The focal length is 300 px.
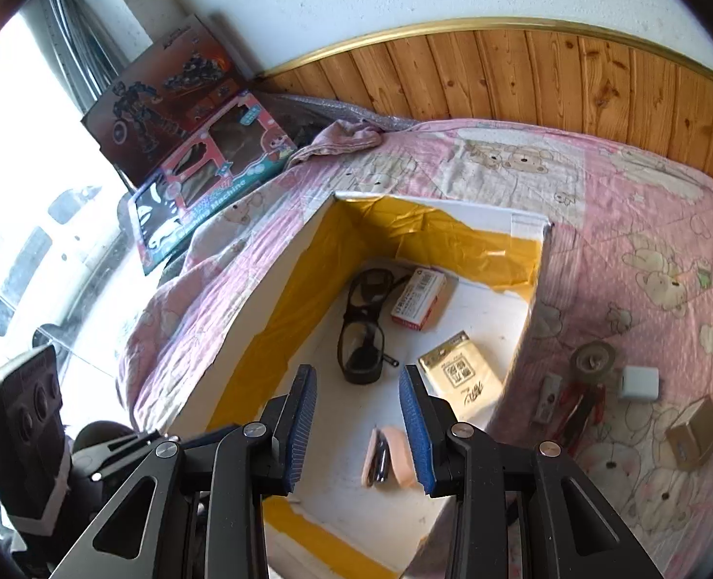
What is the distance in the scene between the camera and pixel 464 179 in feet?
1.41

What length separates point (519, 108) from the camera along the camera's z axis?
0.42 meters

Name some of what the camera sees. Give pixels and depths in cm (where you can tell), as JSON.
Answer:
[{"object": "quilt", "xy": [649, 208]}, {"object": "box", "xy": [281, 285], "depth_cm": 29.4}]

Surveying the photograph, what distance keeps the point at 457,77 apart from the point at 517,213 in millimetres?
418

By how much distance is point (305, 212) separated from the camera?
540 mm

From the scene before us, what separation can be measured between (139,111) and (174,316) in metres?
0.61

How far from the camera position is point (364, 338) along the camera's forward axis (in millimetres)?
331

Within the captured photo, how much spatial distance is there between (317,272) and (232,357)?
0.13m

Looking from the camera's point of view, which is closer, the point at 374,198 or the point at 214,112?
the point at 374,198

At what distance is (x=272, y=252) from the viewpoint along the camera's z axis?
19.87 inches

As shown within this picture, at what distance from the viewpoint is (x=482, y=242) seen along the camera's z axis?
0.26 m

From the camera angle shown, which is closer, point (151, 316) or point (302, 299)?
point (302, 299)

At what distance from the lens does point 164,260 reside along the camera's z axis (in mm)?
594

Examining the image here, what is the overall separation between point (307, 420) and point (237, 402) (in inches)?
8.71

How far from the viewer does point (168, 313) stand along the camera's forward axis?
49.4 cm

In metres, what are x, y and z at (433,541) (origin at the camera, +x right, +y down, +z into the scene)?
(0.040, 0.128, 0.108)

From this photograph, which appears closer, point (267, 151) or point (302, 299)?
point (302, 299)

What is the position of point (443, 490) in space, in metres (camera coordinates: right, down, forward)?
(0.023, 0.053, 0.064)
